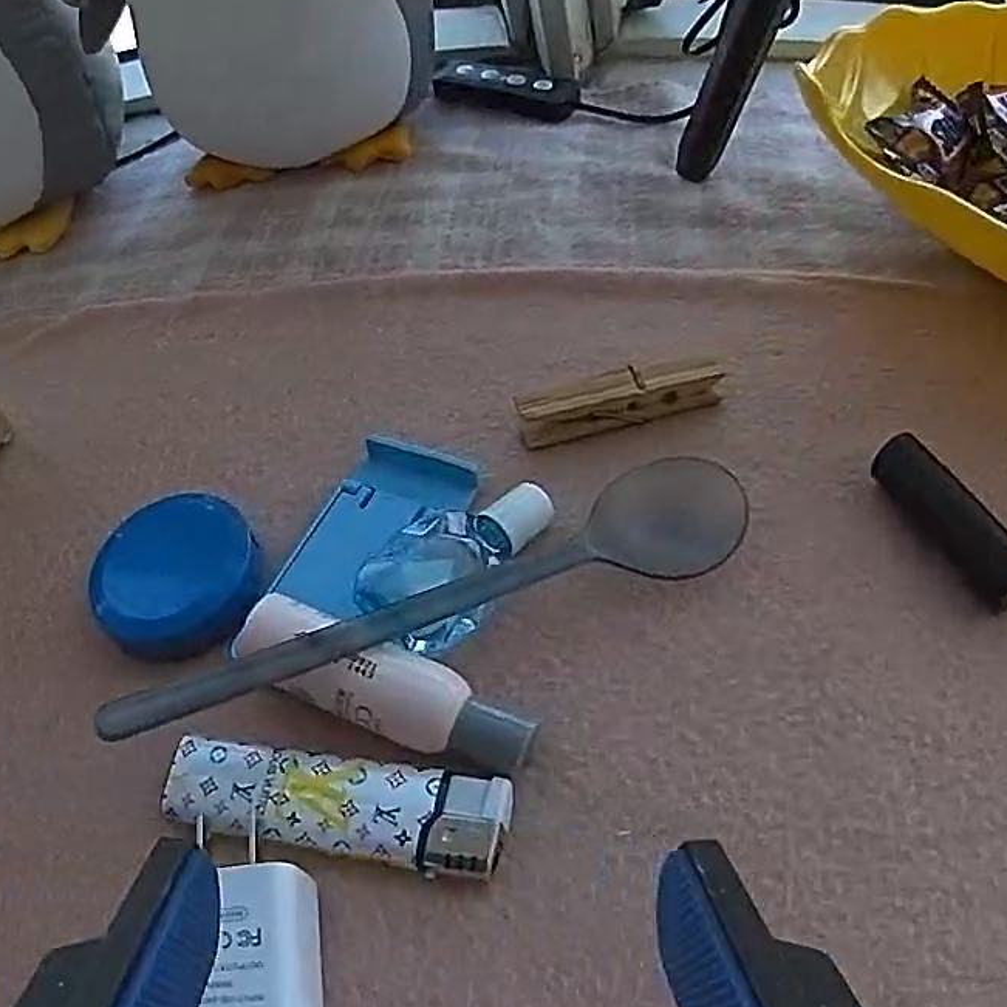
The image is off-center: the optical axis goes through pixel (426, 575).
Along the camera axes (x right, y up, z backward), how far is the white charger from the camera in each direction? Give signed values in centimeters.
(-3.4, -7.2, -17.7)

Could you estimate the x, y, z coordinates of the lighter relative to the camera? I'd like them in centimeters, and the axes are x right, y up, z backward.
(-2.1, -4.2, -20.8)

